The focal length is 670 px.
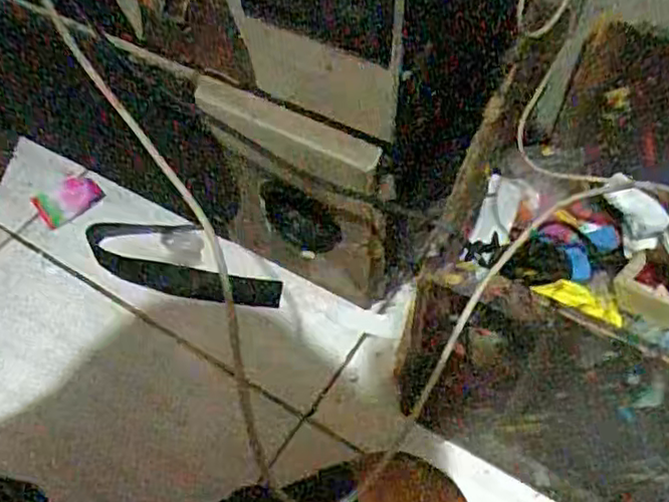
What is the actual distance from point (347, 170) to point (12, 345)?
43.7 centimetres

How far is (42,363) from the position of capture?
0.709 m

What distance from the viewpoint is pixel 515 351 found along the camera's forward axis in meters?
0.451

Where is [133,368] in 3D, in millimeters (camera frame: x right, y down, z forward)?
(-205, 120, 679)

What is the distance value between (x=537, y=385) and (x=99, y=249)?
0.507 m

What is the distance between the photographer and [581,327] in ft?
1.368

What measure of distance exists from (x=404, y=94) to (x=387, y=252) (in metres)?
0.195

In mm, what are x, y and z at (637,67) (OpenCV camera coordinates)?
(270, -163, 595)

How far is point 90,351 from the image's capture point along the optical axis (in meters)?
0.705

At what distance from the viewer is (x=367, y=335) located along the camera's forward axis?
26.55 inches

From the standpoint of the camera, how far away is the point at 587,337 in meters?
0.420

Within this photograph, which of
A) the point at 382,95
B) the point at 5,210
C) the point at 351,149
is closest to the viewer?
the point at 382,95

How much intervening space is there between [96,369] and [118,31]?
1.099ft

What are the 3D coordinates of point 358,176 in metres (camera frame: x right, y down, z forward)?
(0.019, -0.062, 0.551)

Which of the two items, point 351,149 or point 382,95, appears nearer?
point 382,95

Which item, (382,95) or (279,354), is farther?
(279,354)

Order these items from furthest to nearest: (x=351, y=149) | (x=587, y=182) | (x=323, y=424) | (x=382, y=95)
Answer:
(x=587, y=182) → (x=323, y=424) → (x=351, y=149) → (x=382, y=95)

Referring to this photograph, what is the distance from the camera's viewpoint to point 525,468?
57.7cm

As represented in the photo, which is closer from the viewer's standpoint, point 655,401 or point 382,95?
point 655,401

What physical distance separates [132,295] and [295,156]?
291 mm

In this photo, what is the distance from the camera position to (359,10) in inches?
14.20

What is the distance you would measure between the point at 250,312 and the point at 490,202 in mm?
299

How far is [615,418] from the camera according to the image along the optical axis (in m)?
0.466
